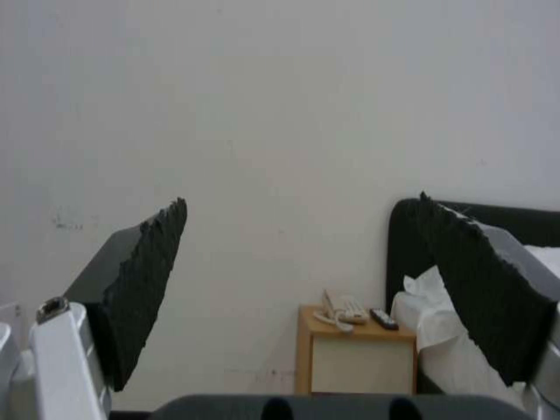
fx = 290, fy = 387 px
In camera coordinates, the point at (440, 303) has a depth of 100.0 cm.
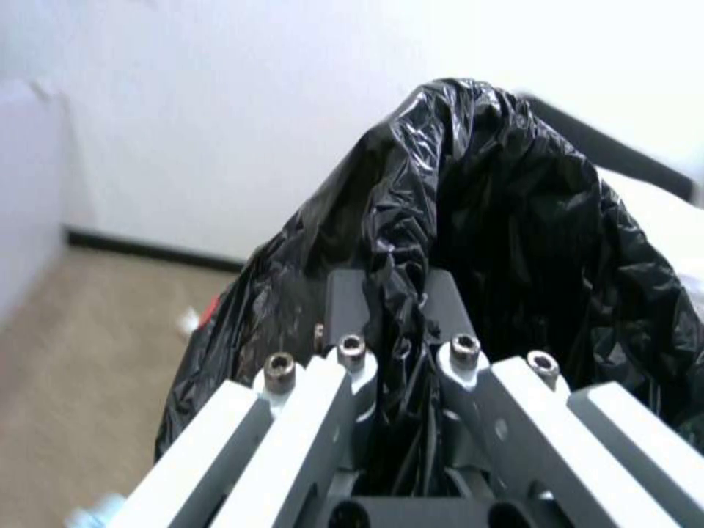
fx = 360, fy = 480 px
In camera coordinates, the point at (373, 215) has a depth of 12.6 cm.
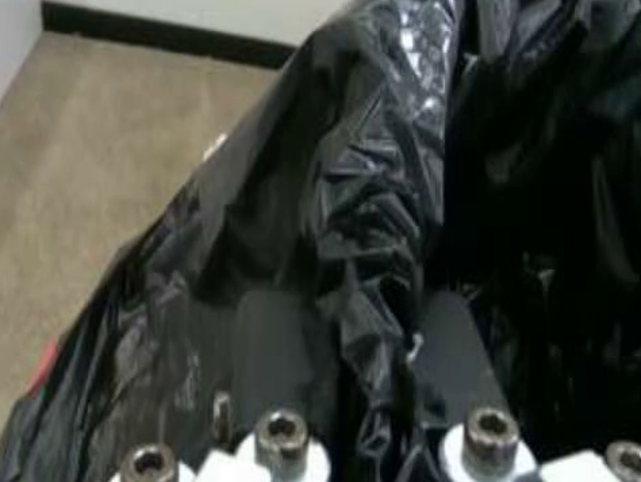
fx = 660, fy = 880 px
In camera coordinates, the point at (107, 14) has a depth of 142.9 cm.
